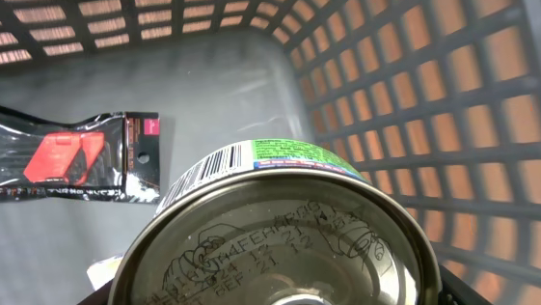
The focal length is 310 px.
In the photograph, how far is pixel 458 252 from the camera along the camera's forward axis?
196mm

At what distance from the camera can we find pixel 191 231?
67 millimetres

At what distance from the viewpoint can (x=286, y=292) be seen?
0.070 meters

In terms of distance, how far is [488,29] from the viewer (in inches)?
6.50

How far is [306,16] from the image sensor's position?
0.289 meters

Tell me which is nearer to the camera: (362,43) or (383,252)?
(383,252)

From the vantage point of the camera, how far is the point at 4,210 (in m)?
0.255

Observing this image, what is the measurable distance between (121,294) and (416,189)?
0.221m

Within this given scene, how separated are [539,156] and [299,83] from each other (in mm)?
224

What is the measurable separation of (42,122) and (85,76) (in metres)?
0.052

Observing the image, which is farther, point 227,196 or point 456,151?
point 456,151

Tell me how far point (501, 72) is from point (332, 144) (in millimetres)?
168

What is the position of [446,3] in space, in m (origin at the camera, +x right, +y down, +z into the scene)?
(0.104, -0.087, 0.180)

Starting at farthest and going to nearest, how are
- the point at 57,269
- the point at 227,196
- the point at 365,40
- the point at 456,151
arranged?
the point at 57,269
the point at 365,40
the point at 456,151
the point at 227,196

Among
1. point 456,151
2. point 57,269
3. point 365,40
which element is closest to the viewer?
point 456,151

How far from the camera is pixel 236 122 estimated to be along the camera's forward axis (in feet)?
1.064

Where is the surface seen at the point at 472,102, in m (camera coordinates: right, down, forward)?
(0.121, -0.030, 0.182)

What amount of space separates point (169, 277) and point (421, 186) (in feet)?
0.691

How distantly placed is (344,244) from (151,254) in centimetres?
4.2

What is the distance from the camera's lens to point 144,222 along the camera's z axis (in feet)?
0.942

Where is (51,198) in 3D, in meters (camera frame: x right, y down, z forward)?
(-0.182, 0.038, 0.266)

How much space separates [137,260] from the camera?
0.214 feet

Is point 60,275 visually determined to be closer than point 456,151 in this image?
No
